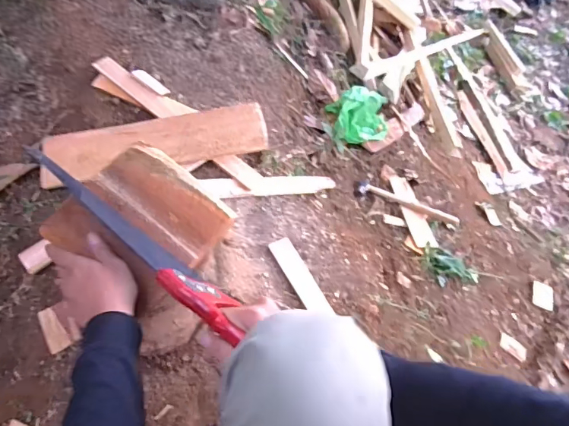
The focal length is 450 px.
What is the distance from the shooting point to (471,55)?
1669 millimetres

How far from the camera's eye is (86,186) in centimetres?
61.0

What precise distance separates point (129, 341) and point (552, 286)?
1.04 meters

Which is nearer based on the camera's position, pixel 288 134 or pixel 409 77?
pixel 288 134

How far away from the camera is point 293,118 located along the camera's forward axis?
3.466 ft

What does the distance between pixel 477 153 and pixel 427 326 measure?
697 millimetres

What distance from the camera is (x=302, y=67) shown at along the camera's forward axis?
116.7cm

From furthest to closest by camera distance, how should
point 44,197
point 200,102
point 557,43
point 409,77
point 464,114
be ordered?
point 557,43 > point 464,114 > point 409,77 > point 200,102 > point 44,197

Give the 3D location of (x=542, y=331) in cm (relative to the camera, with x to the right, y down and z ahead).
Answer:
(59.6, 27.5, 104.2)

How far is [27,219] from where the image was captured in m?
0.77

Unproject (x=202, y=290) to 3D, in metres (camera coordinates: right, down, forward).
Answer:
(-0.092, 0.087, 0.509)

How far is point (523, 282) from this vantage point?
42.43 inches

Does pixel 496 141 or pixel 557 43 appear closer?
pixel 496 141

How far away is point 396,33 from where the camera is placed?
1534mm

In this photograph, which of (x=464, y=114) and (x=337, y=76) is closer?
(x=337, y=76)

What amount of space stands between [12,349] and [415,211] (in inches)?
32.90

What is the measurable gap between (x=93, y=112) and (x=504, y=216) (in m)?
1.01

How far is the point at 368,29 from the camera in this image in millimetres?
1315

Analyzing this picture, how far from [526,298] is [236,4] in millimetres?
968

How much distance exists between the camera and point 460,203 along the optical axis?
44.92 inches

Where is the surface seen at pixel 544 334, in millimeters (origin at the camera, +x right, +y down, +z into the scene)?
(600, 281, 1039)

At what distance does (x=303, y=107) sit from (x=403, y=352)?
2.051ft

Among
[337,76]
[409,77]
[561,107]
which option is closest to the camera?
[337,76]
